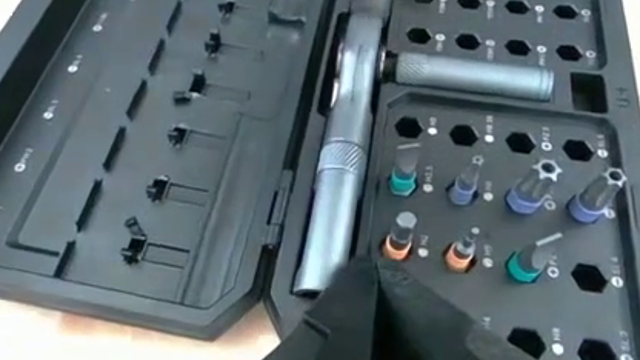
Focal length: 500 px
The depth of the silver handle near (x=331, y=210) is 12.3 centimeters.
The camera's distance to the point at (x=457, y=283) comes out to 12.1 centimeters.
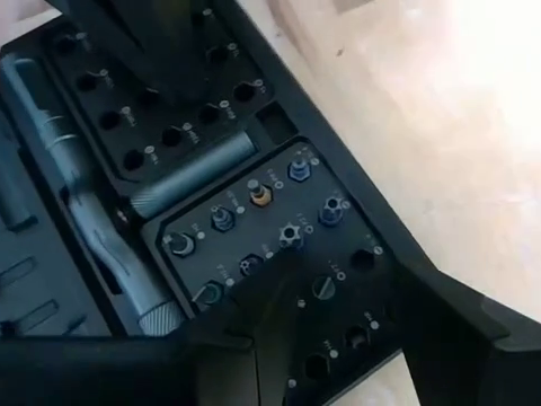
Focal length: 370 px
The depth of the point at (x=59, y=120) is 13.5 centimeters.
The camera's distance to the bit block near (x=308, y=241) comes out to 12.0 centimeters.
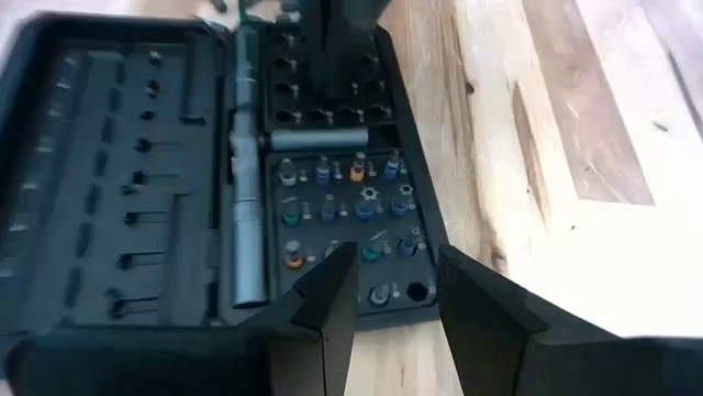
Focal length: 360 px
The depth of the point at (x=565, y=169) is 19.4 centimeters.
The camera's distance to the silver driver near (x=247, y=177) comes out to 15.1 centimeters.
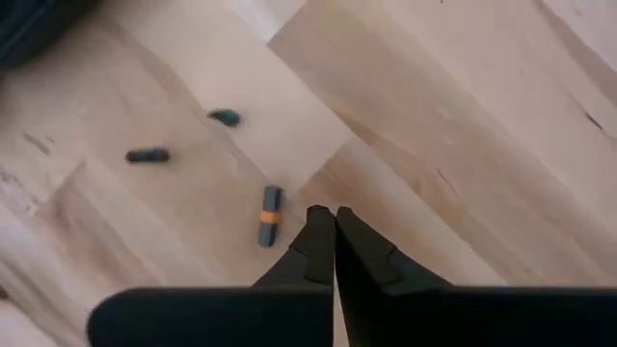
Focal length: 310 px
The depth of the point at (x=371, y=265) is 6.7 centimeters.
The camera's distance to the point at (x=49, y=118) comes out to 14.0 centimeters.
